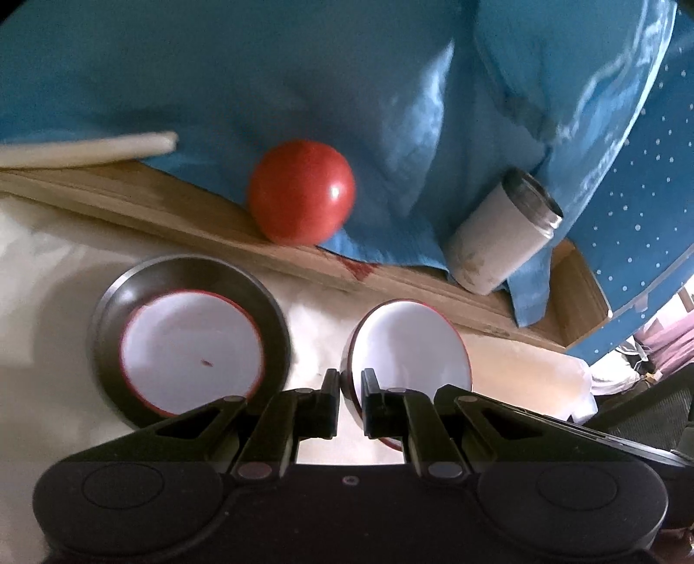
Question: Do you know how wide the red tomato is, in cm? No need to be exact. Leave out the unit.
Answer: 7

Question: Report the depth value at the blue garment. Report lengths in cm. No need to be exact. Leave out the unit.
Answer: 17

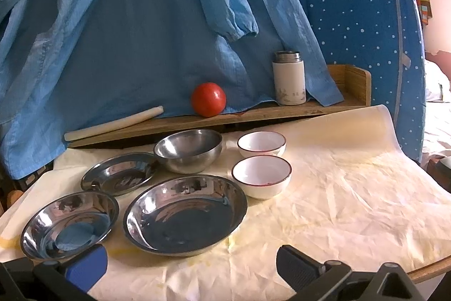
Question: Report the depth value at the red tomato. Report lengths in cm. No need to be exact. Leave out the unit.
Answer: 49

